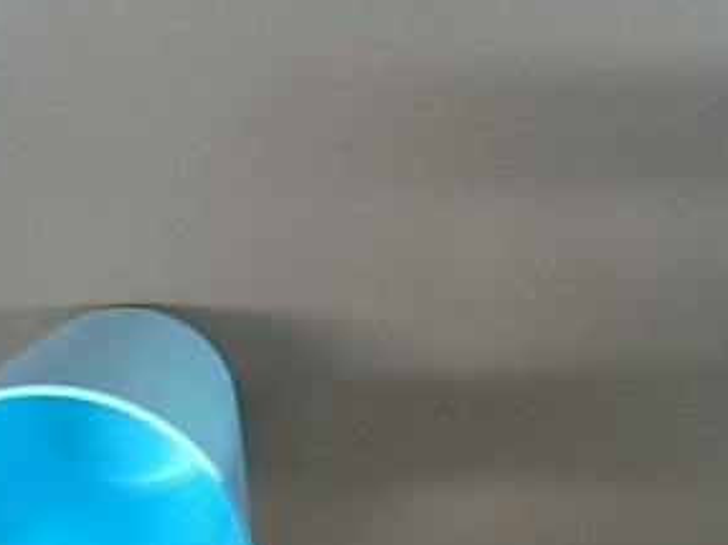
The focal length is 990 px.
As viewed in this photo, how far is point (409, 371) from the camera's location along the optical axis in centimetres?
27.6

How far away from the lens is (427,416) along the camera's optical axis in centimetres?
28.0

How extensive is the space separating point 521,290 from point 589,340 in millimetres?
25

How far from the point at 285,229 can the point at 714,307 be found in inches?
4.79

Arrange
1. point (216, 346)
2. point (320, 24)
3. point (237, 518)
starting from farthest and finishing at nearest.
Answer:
point (216, 346)
point (320, 24)
point (237, 518)

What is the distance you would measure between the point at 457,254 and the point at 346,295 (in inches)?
1.27

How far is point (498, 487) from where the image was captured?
0.29 metres

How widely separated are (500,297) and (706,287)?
0.06 metres

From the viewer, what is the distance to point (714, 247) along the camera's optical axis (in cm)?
26.9

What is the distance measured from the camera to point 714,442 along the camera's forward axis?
11.25 inches

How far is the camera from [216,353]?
26.9cm

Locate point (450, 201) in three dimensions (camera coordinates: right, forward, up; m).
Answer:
(0.023, 0.263, 0.019)

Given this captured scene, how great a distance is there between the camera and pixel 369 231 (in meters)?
0.27

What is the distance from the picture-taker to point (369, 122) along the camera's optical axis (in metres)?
0.26

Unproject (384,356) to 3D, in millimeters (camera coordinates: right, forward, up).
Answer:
(6, 275, -23)

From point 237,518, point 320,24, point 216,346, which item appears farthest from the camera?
point 216,346

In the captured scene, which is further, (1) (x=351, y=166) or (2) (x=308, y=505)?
(2) (x=308, y=505)

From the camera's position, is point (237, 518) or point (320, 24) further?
point (320, 24)

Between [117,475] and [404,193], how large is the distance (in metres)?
0.11

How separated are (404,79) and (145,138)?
0.07 m

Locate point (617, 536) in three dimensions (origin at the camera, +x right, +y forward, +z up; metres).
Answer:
(0.076, 0.293, -0.079)

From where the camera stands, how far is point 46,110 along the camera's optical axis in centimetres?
25.3

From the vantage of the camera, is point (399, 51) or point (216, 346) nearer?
point (399, 51)
